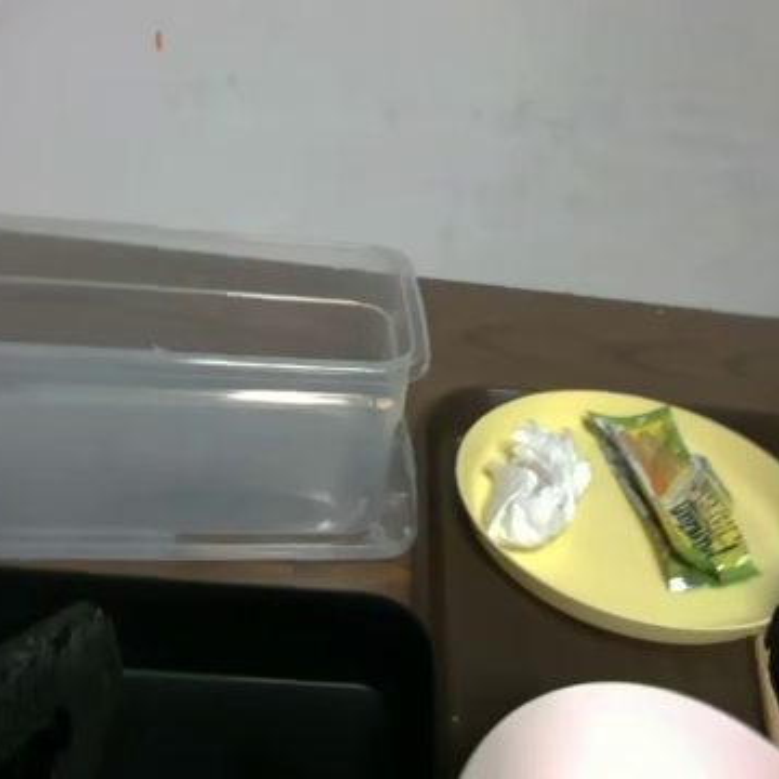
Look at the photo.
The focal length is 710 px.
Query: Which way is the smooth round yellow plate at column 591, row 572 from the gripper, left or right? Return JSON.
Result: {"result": "right"}
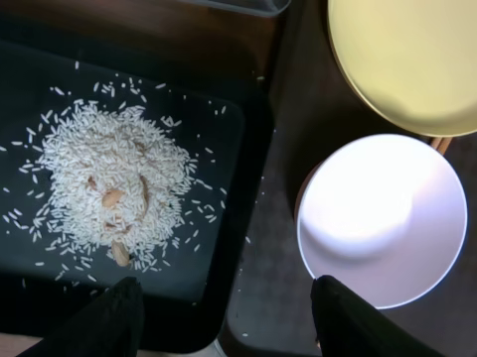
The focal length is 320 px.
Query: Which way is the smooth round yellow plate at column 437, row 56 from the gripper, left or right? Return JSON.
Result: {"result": "right"}
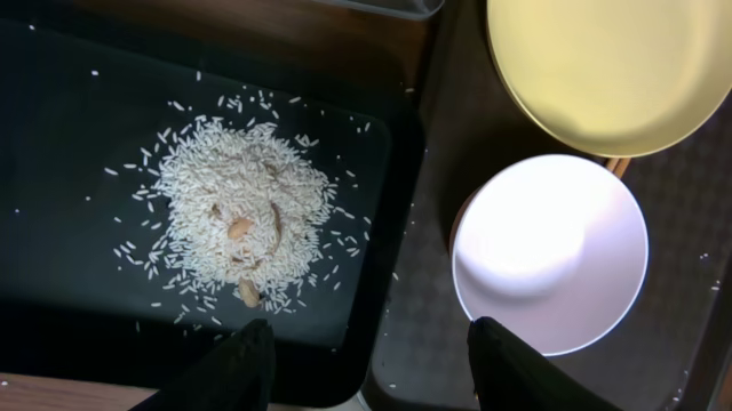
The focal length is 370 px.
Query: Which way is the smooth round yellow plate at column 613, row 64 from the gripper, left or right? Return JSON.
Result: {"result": "right"}
